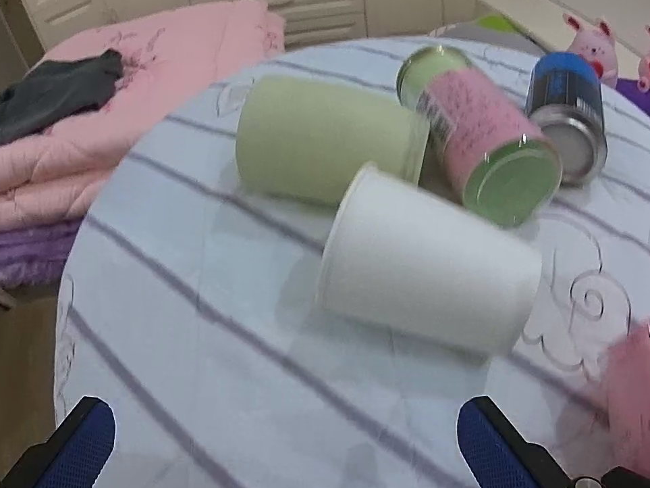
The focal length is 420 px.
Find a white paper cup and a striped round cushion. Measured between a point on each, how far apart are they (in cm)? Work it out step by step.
White paper cup: at (428, 269), depth ~ 15.0 cm
Striped round cushion: at (259, 478), depth ~ 15.9 cm
Difference in the image plane ~ 10.7 cm
Depth difference = 15.9 - 15.0 = 0.9 cm
Straight-line distance = sqrt(difference in the image plane**2 + depth difference**2) = sqrt(10.7**2 + 0.9**2) = 10.7 cm
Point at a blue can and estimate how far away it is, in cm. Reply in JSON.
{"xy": [570, 113], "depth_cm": 19.6}
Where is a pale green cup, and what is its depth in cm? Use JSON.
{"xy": [327, 140], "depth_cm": 21.2}
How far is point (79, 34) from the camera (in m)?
1.238
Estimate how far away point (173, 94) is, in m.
0.777
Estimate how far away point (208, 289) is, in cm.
22.7
